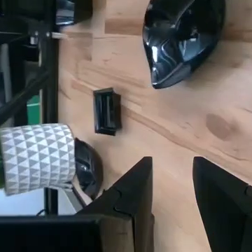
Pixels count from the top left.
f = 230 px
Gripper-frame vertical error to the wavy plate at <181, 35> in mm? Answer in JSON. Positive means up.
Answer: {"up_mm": 60}
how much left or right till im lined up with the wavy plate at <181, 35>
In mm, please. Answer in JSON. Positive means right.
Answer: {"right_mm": 10}
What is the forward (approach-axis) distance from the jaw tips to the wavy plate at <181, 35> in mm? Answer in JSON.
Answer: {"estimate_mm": 89}
